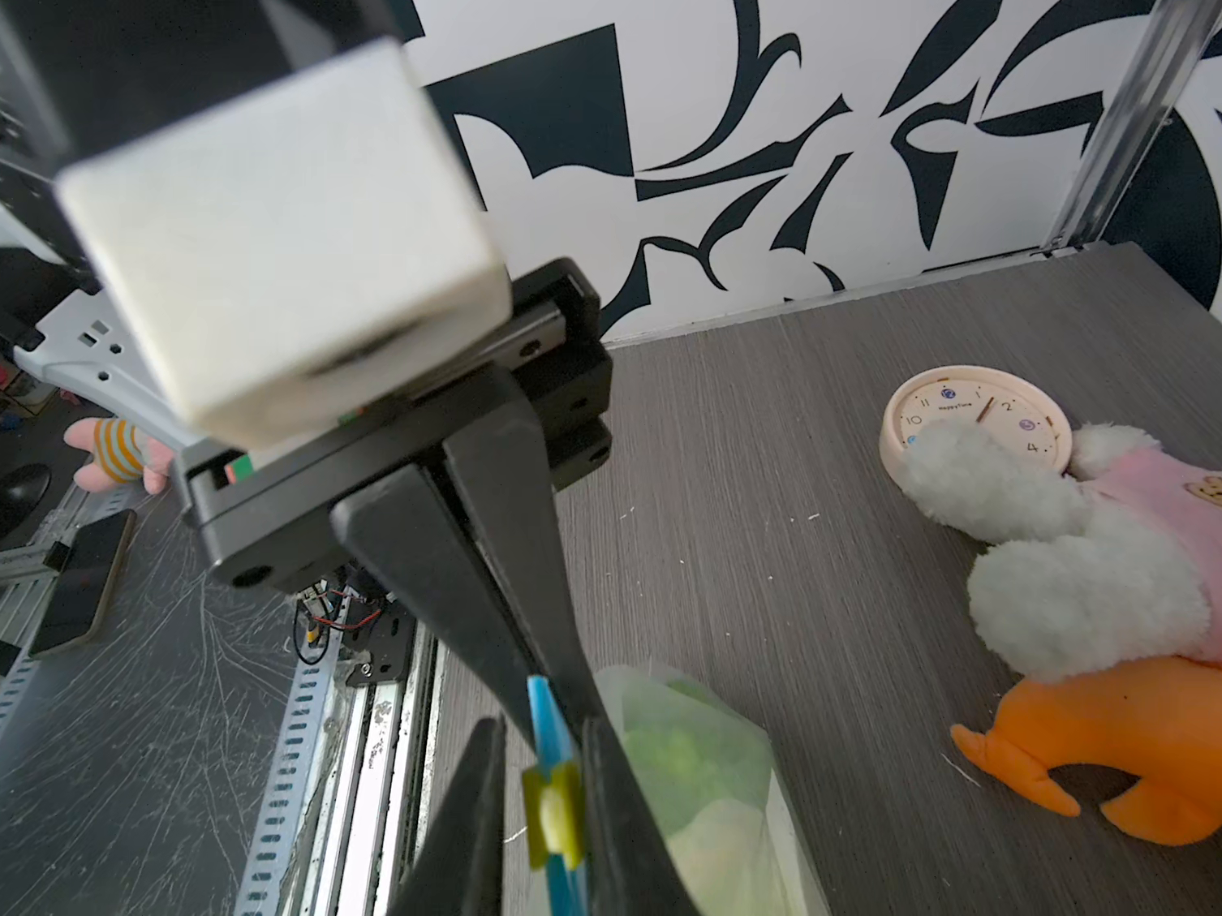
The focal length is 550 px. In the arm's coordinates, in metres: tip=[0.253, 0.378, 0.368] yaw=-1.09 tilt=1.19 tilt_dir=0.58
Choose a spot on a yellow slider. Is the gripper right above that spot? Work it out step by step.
Yellow slider: at (554, 810)
Spot straight below the gripper: (686, 892)
Offset right in the picture ≈ -0.002 m
Offset up in the picture ≈ -0.009 m (as if seen from straight overhead; perspective puts the point's pixel above the landing spot)
Picture right, in the arm's axes = (cos(yaw), sin(yaw)) = (cos(-1.09), sin(-1.09)) = (0.462, -0.887)
Picture up, in the arm's axes = (-sin(yaw), cos(yaw)) = (0.887, 0.462)
Move = offset right × picture right + offset up × picture up = -0.002 × (0.462, -0.887) + (-0.009) × (0.887, 0.462) = (-0.009, -0.002) m
Goal = tip + move = (0.253, 0.378) + (-0.009, -0.002) = (0.244, 0.376) m
Distance to move = √((-0.009)² + (-0.002)²) = 0.009 m
Lined up (within 0.02 m)? 0.009 < 0.02, so yes
